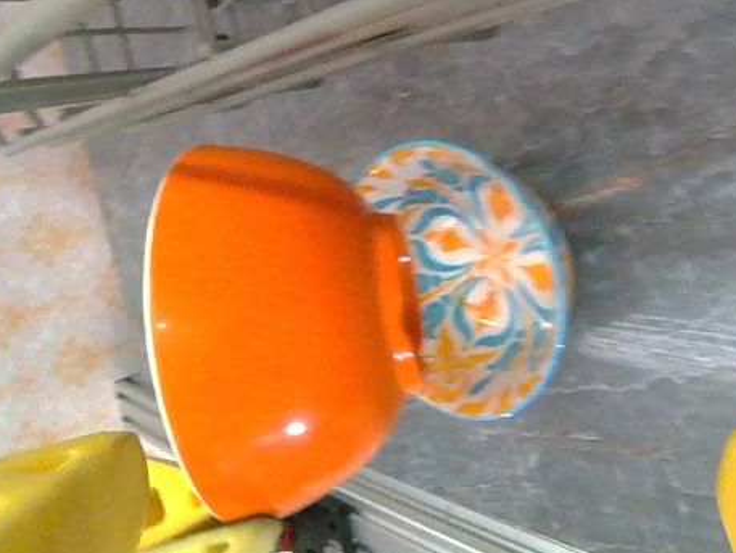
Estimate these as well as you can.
For the longest reach from an image edge to the multicolour patterned bowl at (485,274), should the arm enter from the right or left edge?
Left
If I push the multicolour patterned bowl at (485,274) from its right side, will it move away from the centre or toward the centre of the photo?
Toward the centre
